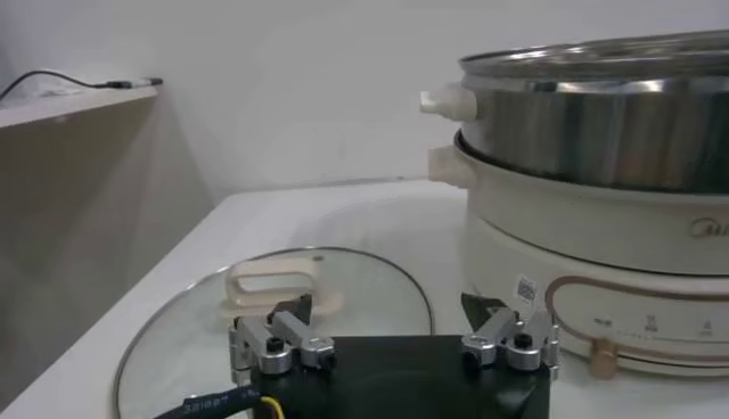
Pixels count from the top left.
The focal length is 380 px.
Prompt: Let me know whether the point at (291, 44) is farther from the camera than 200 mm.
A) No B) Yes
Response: B

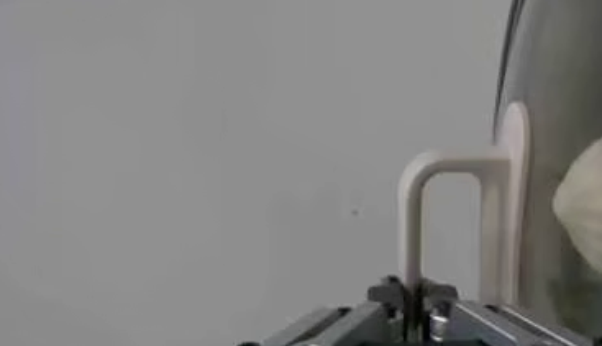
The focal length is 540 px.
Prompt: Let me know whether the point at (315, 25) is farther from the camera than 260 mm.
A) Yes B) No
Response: A

